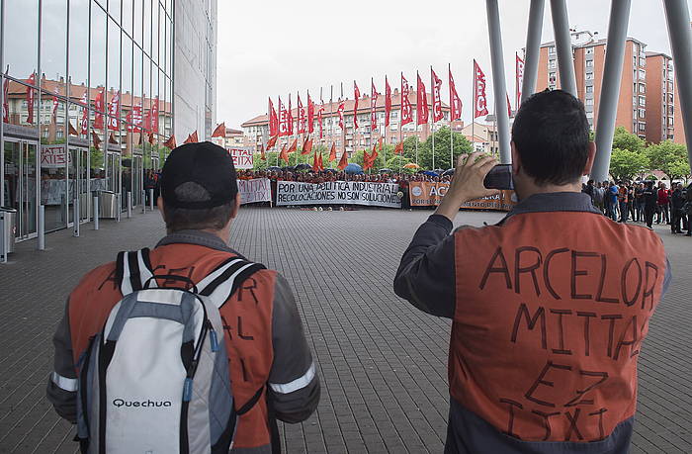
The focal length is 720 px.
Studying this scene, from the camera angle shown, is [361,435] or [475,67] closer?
[361,435]

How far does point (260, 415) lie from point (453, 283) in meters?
0.68

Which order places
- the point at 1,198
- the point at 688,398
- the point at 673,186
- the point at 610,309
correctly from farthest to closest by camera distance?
the point at 673,186 → the point at 1,198 → the point at 688,398 → the point at 610,309

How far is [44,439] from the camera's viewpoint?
4691mm

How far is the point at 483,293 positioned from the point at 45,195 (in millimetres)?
19761

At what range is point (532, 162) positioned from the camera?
2107mm

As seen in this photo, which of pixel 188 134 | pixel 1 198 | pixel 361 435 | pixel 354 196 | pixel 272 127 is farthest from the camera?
pixel 272 127

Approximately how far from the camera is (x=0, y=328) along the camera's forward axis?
7.89 meters

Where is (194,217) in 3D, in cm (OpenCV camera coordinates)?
(-46, -3, 218)

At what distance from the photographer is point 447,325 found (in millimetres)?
8531

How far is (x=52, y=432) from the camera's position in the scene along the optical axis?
4812 millimetres

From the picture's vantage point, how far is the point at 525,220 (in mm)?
2053

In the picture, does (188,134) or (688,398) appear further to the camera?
(188,134)

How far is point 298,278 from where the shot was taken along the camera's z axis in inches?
477

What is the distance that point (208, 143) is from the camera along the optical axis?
7.75 feet

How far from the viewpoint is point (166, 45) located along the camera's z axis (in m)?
39.6

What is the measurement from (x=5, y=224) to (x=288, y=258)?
5.44 metres

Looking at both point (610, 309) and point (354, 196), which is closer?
point (610, 309)

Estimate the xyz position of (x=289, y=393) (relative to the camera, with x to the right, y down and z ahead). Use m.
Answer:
(-0.17, 0.49, 2.12)

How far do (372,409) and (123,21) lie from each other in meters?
26.6

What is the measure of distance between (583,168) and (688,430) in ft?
12.1

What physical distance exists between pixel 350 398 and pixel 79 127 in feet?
64.9

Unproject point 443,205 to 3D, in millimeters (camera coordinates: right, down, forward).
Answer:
(314, -70, 2307)
